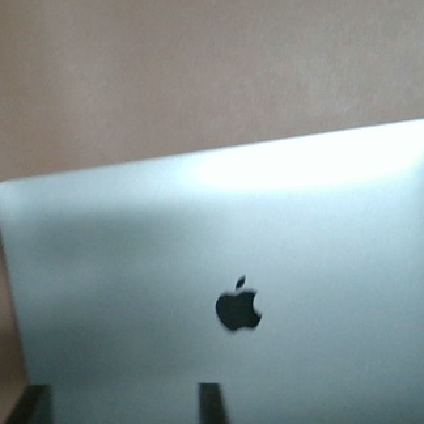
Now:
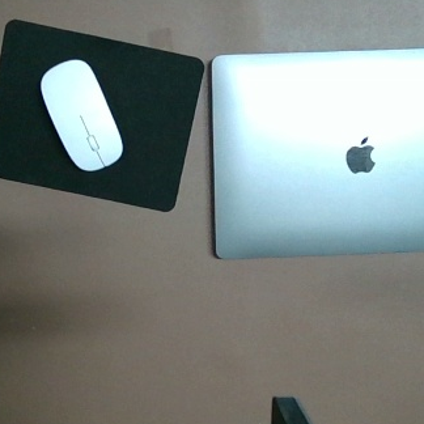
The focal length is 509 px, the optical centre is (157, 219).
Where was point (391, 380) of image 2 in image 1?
out of view
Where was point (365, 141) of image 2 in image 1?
[242, 284]
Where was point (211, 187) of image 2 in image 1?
[27, 366]
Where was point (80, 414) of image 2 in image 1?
out of view
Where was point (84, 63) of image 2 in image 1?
out of view
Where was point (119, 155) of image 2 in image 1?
out of view
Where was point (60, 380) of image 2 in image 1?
out of view
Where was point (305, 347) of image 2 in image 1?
out of view
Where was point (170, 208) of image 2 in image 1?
out of view
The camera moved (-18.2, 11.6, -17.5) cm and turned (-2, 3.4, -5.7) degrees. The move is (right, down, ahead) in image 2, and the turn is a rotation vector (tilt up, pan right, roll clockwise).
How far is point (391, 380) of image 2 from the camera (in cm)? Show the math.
Match in image 1: out of view, so can't triangulate
Estimated depth: about 57.3 cm
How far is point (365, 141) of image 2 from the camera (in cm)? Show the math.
Match in image 1: (242, 284)
Lens distortion: small
Without the rotation = (242, 284) rotated by (2, -3.4, 5.7) degrees = (205, 272)
Parallax in x = 205 - 365 = -160 px
Pixels from centre = 205 - 157 = 48 px
Depth = (focal length * move right - pixels from centre * move ahead) / parallax = (509 * (-18.2) - 48 * (-17.5)) / (-160) = (-9263.8 - (-840)) / (-160) = -8423.8 / (-160) = 52.6 cm
